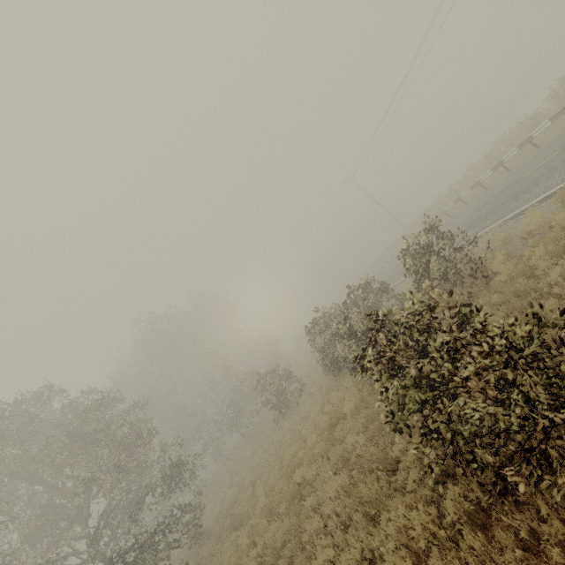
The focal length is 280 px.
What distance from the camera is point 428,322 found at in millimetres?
5363

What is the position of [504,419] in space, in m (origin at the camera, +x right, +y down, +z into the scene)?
(2.49, 1.54, 3.17)

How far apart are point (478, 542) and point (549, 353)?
2.70 metres

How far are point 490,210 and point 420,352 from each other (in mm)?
12971

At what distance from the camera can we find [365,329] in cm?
1081

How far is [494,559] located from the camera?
339cm

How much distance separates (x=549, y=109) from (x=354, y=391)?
73.1 ft

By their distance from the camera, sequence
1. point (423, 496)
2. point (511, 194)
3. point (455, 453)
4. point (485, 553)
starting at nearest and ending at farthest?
point (485, 553), point (455, 453), point (423, 496), point (511, 194)

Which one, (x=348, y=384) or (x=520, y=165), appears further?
(x=520, y=165)

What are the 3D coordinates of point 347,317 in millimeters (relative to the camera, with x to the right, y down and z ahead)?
(2728, 1466, 11875)

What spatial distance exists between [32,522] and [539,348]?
17.6 meters

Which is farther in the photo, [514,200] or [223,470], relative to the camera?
[223,470]

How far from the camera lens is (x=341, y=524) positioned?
21.9ft

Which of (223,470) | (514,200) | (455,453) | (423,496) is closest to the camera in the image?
(455,453)

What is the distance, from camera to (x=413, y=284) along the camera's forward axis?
1080cm

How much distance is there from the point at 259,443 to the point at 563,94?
29866 millimetres

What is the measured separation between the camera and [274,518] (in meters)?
10.0

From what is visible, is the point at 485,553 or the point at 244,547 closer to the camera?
the point at 485,553

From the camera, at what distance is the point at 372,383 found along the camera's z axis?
409 inches

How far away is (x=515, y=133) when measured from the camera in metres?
20.9

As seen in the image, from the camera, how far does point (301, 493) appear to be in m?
9.12
